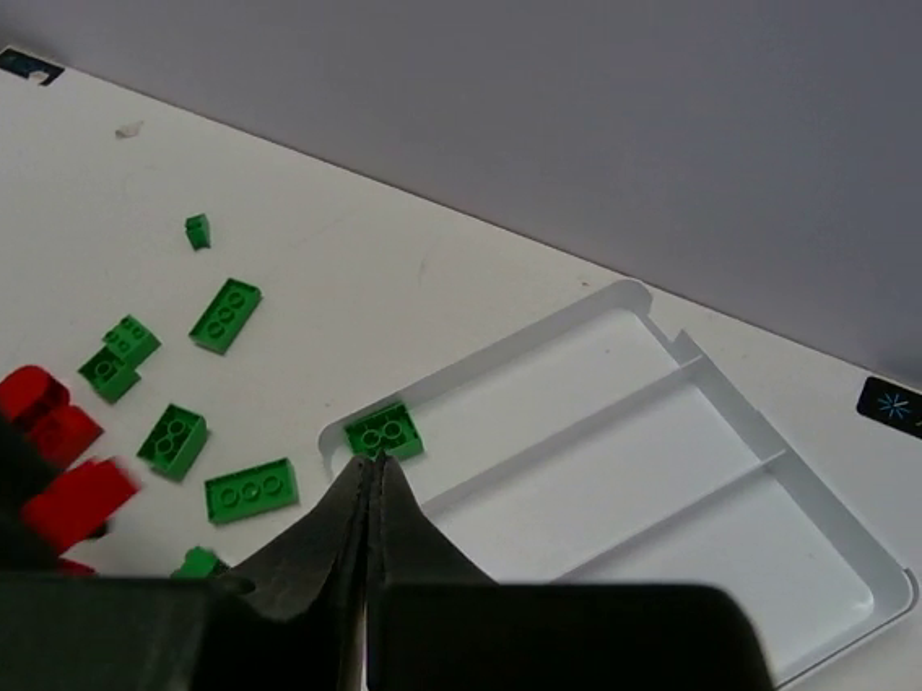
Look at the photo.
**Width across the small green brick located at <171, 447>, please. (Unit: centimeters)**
about 4.0 centimeters

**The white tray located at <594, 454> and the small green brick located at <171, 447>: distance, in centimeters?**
about 30.3 centimeters

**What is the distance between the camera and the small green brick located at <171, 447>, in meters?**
about 0.466 meters

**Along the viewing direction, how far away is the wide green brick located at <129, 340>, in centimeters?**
about 52.0 centimeters

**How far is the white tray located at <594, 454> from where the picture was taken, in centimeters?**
about 44.0 centimeters

